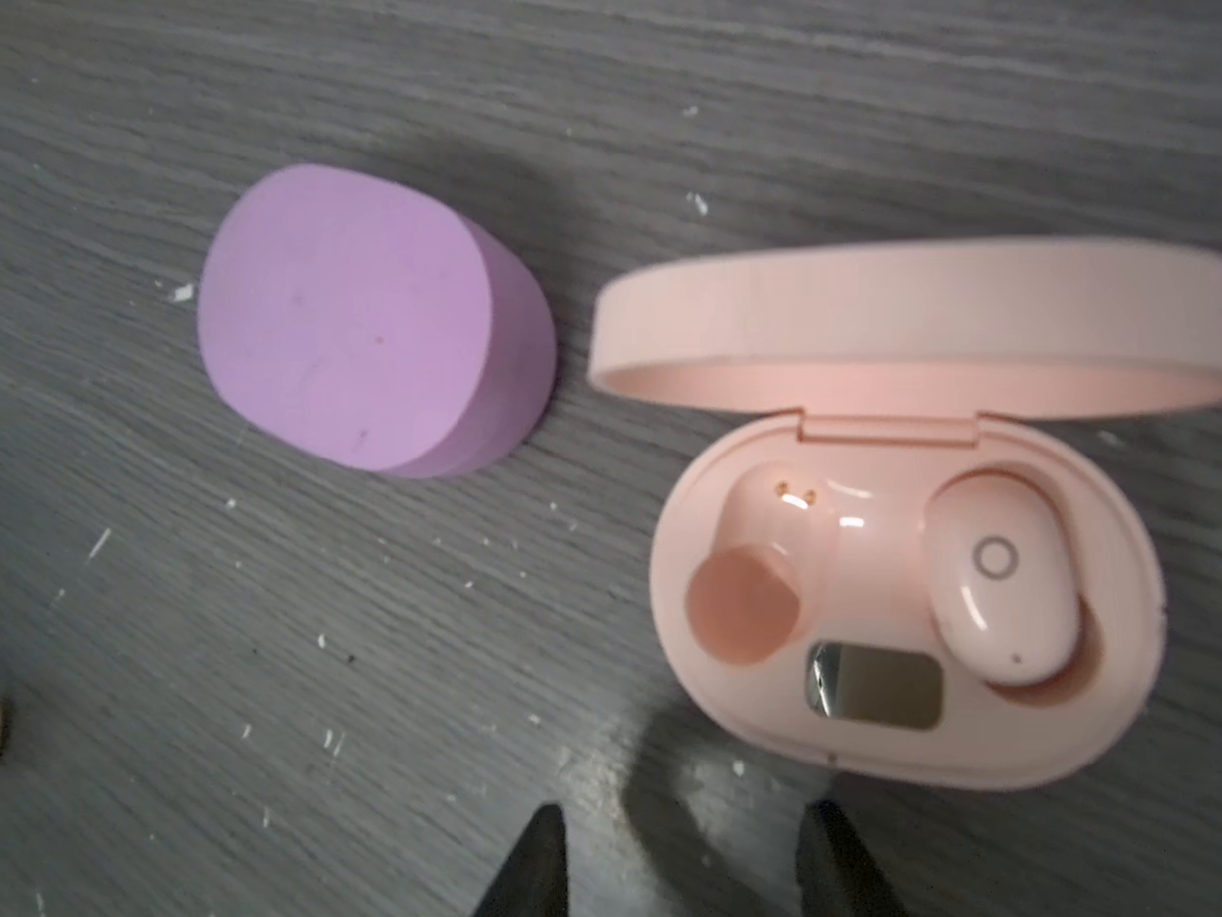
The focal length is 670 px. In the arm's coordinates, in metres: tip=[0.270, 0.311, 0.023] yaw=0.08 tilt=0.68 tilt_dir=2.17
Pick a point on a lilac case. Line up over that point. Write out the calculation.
Lilac case: at (376, 347)
Where the gripper would land: (706, 809)
Offset right in the image ≈ -0.040 m
Offset up in the image ≈ 0.065 m
Image right, in the arm's axes = (cos(yaw), sin(yaw)) = (cos(0.08), sin(0.08)) = (0.997, 0.080)
Image up, in the arm's axes = (-sin(yaw), cos(yaw)) = (-0.080, 0.997)
Move = offset right * image right + offset up * image up = -0.040 * (0.997, 0.080) + 0.065 * (-0.080, 0.997) = (-0.045, 0.062) m
New position = tip + move = (0.270, 0.311) + (-0.045, 0.062) = (0.225, 0.373) m
Distance to move = sqrt((-0.045)^2 + 0.062^2) = 0.077 m
Lined up before the move (within 0.02 m)? 0.077 >= 0.02, so no
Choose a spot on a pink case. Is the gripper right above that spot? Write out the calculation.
Pink case: at (904, 576)
Where the gripper would land: (706, 809)
Offset right in the image ≈ 0.032 m
Offset up in the image ≈ 0.036 m
Image right, in the arm's axes = (cos(yaw), sin(yaw)) = (cos(0.08), sin(0.08)) = (0.997, 0.080)
Image up, in the arm's axes = (-sin(yaw), cos(yaw)) = (-0.080, 0.997)
Move = offset right * image right + offset up * image up = 0.032 * (0.997, 0.080) + 0.036 * (-0.080, 0.997) = (0.029, 0.038) m
New position = tip + move = (0.270, 0.311) + (0.029, 0.038) = (0.299, 0.349) m
Distance to move = sqrt(0.029^2 + 0.038^2) = 0.048 m
Lined up (within 0.02 m)? 0.048 >= 0.02, so no
